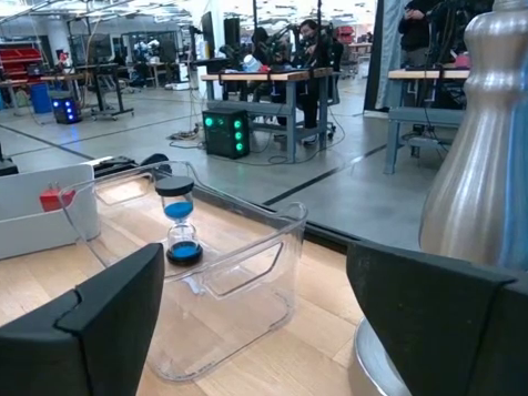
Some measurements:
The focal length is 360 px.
Give me the side offset to the blue-sand hourglass, measured from the fingertips. Measure in cm. Number only. Use signs: + is right. -6.9
How far must I push the gripper forward so the fingertips line up with the blue-sand hourglass, in cm? Number only. 28.7
